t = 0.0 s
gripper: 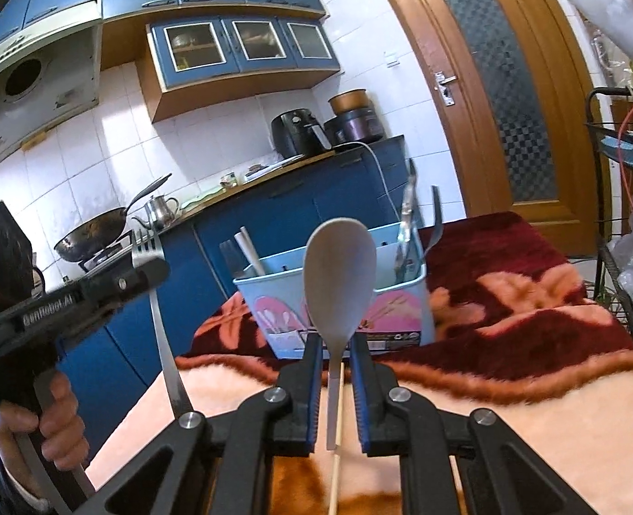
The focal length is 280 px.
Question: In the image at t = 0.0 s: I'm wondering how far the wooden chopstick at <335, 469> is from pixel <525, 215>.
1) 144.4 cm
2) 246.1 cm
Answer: 1

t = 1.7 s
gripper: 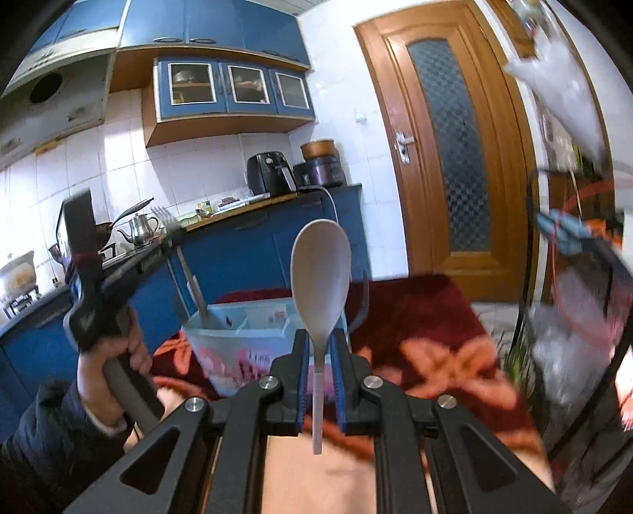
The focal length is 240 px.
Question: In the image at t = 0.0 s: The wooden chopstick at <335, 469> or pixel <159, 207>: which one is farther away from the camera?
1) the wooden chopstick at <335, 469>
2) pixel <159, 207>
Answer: 2

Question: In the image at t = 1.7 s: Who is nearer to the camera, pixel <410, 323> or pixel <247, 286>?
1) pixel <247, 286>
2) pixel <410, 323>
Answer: 2

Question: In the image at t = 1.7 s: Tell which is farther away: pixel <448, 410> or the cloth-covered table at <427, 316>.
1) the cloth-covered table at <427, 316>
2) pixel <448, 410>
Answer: 1

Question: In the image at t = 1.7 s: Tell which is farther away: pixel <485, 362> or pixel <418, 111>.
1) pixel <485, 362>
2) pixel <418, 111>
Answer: 2

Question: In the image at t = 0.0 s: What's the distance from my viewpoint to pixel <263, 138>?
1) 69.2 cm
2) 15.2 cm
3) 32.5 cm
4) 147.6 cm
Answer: 4

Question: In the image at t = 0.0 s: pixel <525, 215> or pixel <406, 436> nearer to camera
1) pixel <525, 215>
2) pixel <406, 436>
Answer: 2

